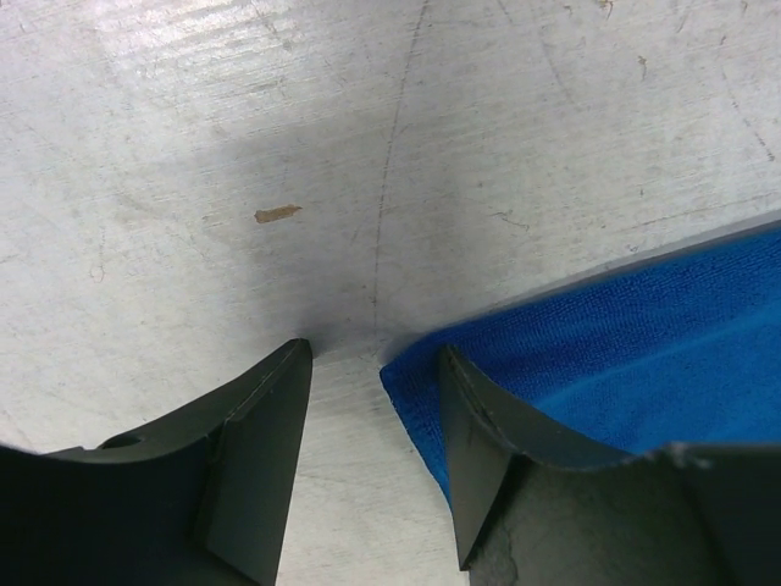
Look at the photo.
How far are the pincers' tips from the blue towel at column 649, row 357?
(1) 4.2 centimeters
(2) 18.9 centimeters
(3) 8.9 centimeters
(3) 8.9 centimeters
